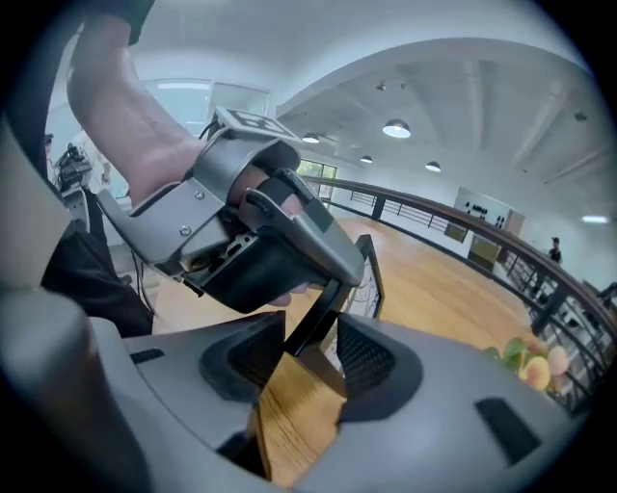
Operator: Depth reading at pixel x=359, y=111? (in metres)
Robot: around 3.00 metres
Operator: Tell me if pixel x=351, y=277 is farther away than pixel x=432, y=222.
Robot: no
Operator: closest to cam between pixel x=356, y=283 and pixel x=343, y=148?
Robot: pixel x=356, y=283
Operator: How far is pixel x=356, y=283 to pixel x=343, y=148? (in metres)
Robot: around 5.89 metres
